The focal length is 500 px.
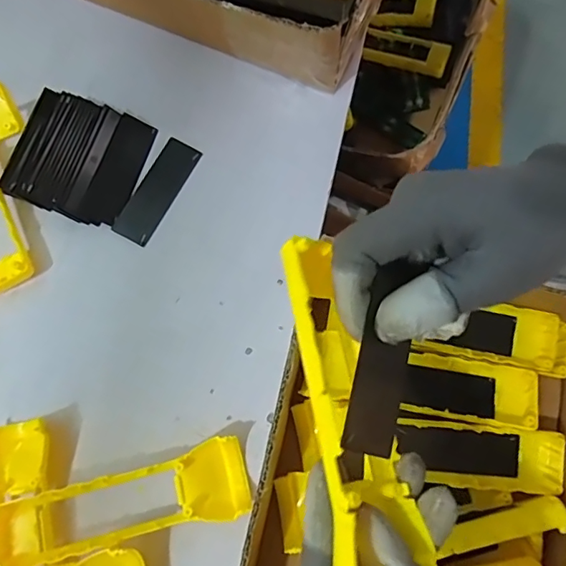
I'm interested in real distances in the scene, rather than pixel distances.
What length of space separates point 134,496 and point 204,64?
0.36 meters

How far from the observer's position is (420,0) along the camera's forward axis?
661 millimetres

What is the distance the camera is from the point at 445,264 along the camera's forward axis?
0.733 ft

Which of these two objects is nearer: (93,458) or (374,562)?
(374,562)

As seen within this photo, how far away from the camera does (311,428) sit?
0.39m

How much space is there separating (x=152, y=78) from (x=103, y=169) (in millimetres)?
100

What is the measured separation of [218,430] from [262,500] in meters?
0.06

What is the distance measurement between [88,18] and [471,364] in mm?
438

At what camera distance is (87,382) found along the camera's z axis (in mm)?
374

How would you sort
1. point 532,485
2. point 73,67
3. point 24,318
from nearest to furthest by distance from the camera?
point 532,485 → point 24,318 → point 73,67

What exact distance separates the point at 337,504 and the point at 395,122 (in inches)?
21.40

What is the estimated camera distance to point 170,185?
41.5 centimetres

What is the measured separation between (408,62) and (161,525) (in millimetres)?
588

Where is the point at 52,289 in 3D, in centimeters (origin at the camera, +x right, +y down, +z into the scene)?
(-17.9, 0.5, 39.1)

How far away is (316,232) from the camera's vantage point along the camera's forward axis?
0.40m

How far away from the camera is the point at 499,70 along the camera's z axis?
4.181 ft

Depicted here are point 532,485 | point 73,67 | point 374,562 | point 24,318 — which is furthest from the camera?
point 73,67

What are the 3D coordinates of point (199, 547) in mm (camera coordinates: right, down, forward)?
(-57, 182, 347)

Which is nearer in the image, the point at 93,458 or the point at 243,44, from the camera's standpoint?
the point at 93,458

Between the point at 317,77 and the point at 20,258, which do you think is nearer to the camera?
the point at 20,258

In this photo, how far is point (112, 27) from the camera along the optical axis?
1.475 feet

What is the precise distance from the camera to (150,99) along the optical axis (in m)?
0.43

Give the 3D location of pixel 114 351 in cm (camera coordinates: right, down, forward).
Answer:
(-12.6, 5.1, 37.7)
